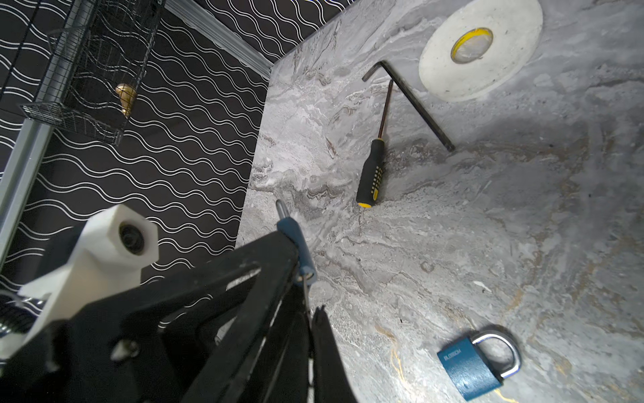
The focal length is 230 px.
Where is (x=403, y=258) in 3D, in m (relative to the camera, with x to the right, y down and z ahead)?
(0.114, 0.072, 0.276)

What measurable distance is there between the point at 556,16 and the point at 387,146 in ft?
0.64

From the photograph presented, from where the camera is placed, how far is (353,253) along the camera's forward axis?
12.97 inches

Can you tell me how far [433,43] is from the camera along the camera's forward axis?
0.991 feet

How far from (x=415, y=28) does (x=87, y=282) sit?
1.473 feet

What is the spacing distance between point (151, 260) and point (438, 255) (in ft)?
0.87

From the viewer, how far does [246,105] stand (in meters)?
0.69

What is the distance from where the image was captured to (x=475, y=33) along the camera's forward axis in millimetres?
269

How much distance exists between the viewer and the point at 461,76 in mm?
266

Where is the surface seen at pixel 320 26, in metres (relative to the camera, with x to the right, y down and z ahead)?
(0.025, -0.405, 0.574)

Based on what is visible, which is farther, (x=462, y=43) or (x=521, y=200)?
(x=462, y=43)

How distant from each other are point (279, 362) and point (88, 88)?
614 mm

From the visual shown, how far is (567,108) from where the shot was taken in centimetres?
20.3

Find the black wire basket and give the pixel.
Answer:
(88,69)

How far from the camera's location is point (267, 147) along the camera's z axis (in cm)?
58.0

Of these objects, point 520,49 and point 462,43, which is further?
point 462,43

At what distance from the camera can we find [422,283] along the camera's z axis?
0.836ft
